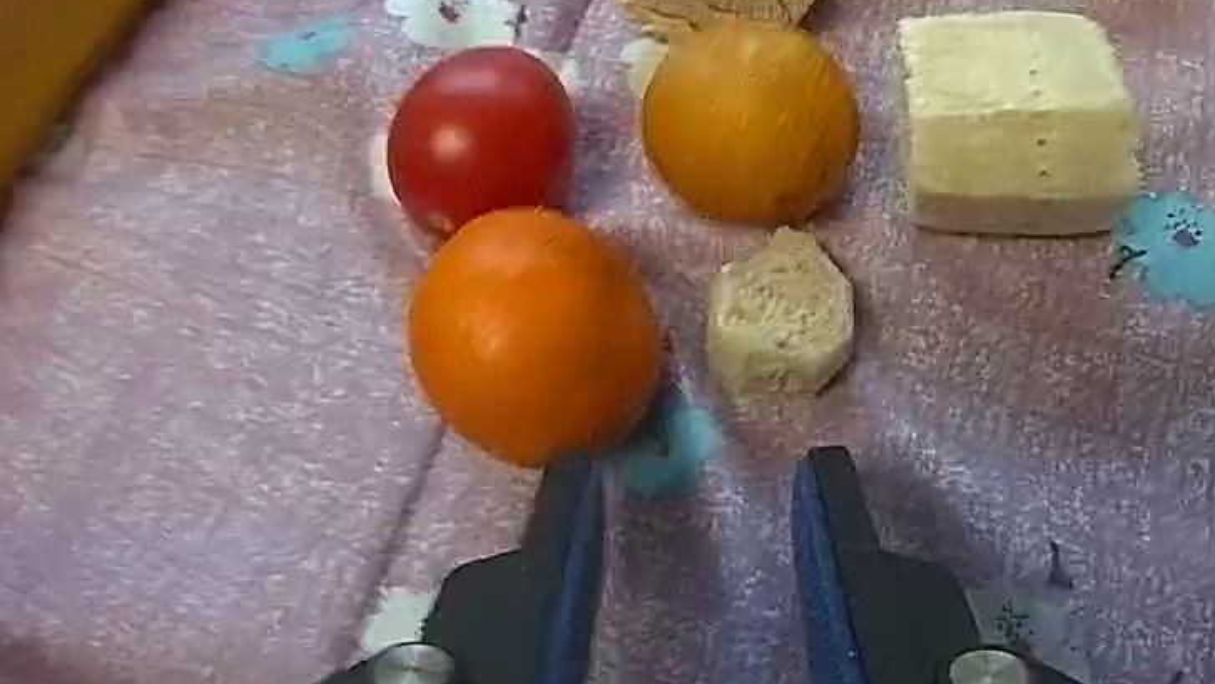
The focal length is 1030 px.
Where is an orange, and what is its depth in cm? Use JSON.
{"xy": [532, 336], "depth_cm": 12.6}
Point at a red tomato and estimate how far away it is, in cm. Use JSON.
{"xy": [487, 126], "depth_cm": 15.2}
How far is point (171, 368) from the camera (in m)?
0.161
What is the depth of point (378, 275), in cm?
16.5
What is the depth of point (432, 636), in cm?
8.6
